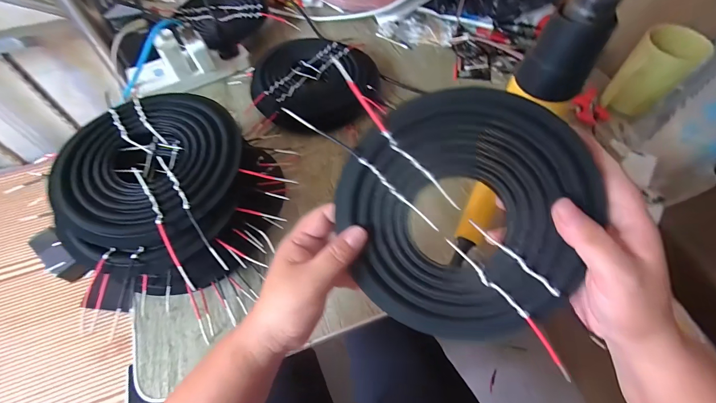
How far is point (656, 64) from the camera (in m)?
0.45
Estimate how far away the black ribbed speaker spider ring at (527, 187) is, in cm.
23.5
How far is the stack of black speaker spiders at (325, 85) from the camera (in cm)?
53.4
